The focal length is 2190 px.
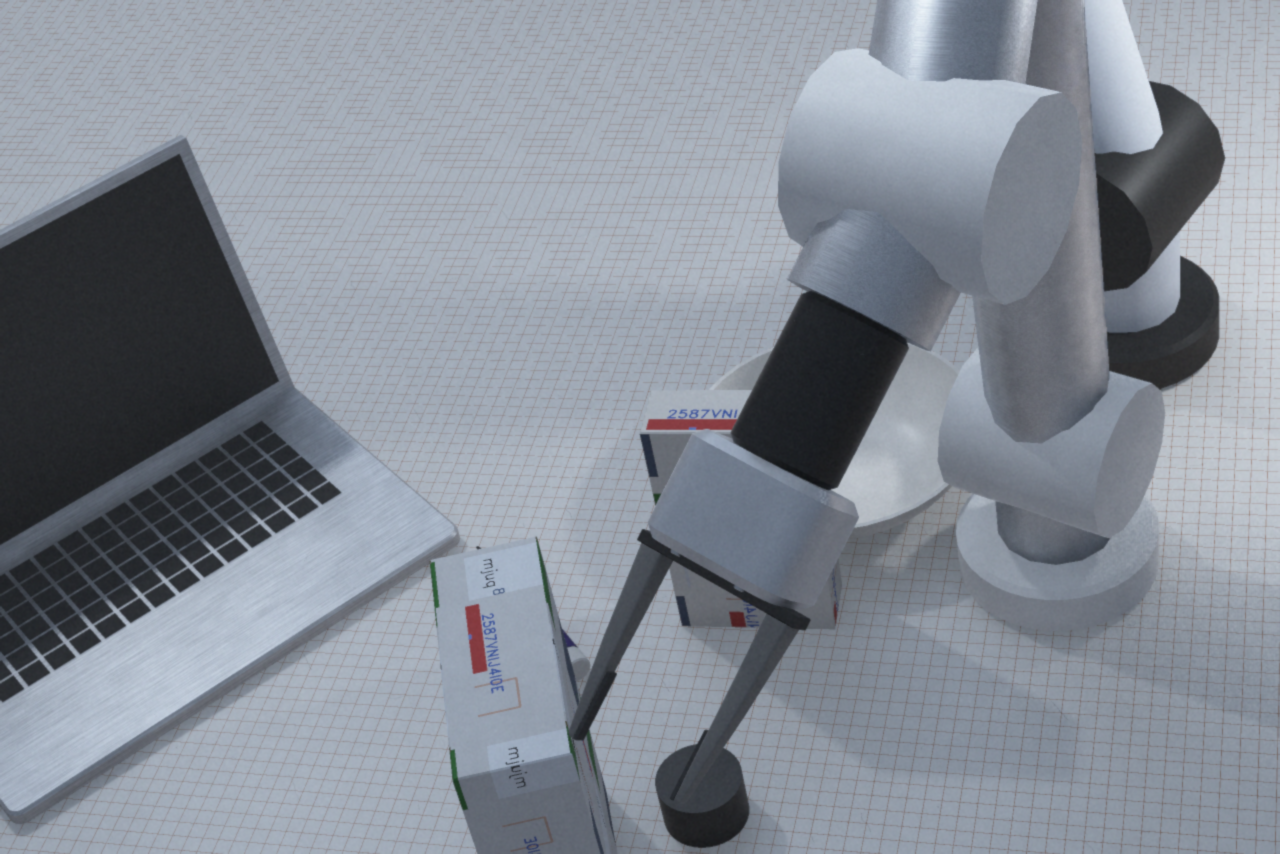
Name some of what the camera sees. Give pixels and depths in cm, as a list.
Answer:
- box [514, 707]: 106.0 cm

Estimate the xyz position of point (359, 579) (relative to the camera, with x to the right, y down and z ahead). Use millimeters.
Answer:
(-184, 100, 1441)

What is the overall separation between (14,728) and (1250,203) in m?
0.939

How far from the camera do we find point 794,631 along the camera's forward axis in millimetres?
966

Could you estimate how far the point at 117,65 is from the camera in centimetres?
203.4

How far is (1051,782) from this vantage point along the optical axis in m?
1.239

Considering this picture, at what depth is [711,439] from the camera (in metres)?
0.963

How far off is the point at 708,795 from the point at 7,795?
0.443 meters

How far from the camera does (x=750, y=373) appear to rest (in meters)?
1.489

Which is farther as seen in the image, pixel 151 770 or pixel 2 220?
pixel 2 220

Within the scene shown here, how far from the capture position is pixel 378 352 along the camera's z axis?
1.641 m

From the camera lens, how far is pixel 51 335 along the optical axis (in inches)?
58.64

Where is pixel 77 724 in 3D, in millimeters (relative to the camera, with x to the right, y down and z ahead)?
(-355, 188, 1383)

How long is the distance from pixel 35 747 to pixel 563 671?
43.5cm

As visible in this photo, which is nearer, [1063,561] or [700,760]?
[700,760]

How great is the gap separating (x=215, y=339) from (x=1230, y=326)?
2.331 ft

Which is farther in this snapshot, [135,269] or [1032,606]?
[135,269]

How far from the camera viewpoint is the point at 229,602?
144.5 centimetres
